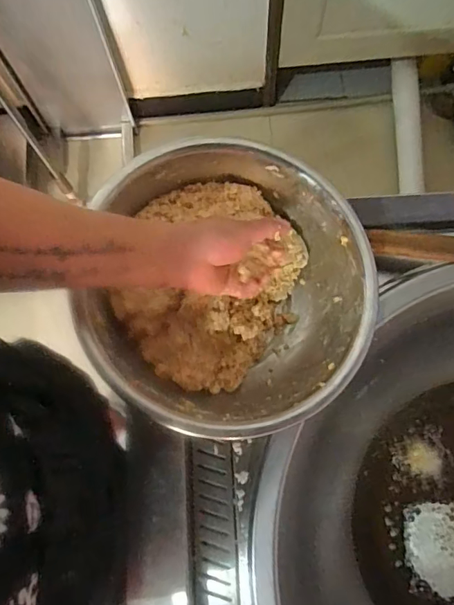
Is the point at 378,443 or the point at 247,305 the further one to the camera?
the point at 378,443

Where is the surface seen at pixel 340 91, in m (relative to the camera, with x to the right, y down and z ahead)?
(0.369, -0.684, 1.545)

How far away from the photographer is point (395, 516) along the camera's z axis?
0.759m

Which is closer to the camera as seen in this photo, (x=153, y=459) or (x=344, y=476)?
(x=153, y=459)

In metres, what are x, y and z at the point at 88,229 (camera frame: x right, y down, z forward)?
(-0.125, -0.066, 0.429)

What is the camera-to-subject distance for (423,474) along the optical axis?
2.519ft

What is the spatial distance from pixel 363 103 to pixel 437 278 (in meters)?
1.072

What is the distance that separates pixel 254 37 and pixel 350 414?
3.495 feet

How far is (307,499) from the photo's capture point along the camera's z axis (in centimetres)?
73.7

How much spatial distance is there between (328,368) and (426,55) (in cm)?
129.3

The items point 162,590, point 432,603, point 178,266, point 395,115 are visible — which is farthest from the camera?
point 395,115

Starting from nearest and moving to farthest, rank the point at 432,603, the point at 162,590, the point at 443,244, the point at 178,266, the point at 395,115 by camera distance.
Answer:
the point at 178,266 → the point at 162,590 → the point at 443,244 → the point at 432,603 → the point at 395,115

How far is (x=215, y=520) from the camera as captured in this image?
25.99 inches

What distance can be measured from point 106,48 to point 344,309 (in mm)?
1134

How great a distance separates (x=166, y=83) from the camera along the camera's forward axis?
1444mm

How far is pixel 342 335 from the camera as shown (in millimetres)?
610

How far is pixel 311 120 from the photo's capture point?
1.558 metres

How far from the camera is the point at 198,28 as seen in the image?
50.45 inches

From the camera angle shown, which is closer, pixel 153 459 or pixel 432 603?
pixel 153 459

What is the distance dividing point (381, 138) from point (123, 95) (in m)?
0.824

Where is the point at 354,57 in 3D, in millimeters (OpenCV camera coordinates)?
(378, -725, 1411)

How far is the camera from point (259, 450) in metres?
0.672

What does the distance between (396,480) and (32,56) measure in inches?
55.74
